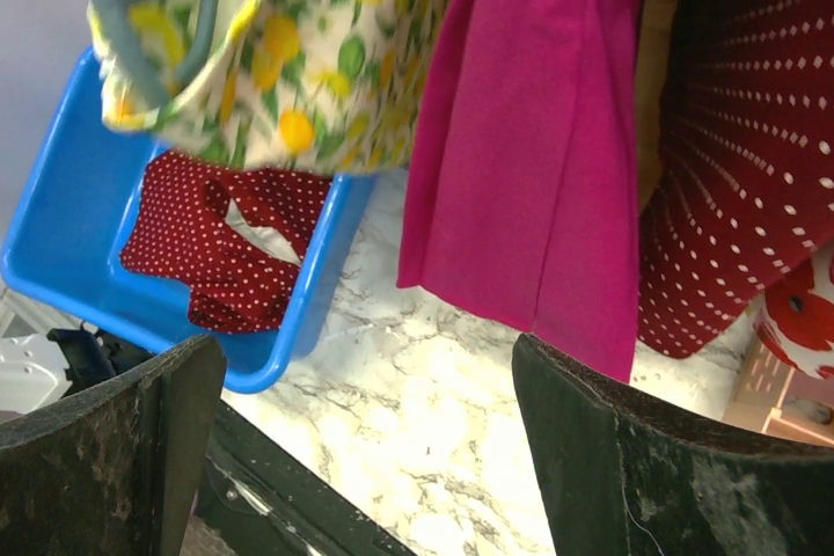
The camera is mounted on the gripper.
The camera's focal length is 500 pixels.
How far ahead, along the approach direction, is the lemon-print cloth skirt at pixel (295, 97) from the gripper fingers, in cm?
around 11.5 cm
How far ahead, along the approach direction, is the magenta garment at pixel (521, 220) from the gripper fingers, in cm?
around 8.5 cm
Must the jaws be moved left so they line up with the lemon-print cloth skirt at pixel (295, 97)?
yep
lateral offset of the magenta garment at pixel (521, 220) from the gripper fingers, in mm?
68 mm to the right
